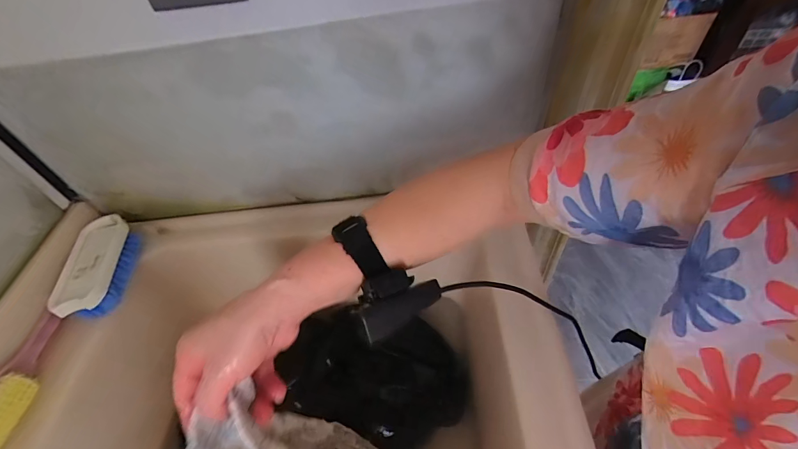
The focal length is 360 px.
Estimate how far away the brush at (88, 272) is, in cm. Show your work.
Opposite edges: (113, 213), (65, 317)
True span across the view: about 15.0 cm
Span in the image = sqrt((113 - 65)^2 + (317 - 213)^2) = 115 px
Distance from the camera = focal length * true span / span in the image = 360 * 15.0 / 115 = 47.0 cm
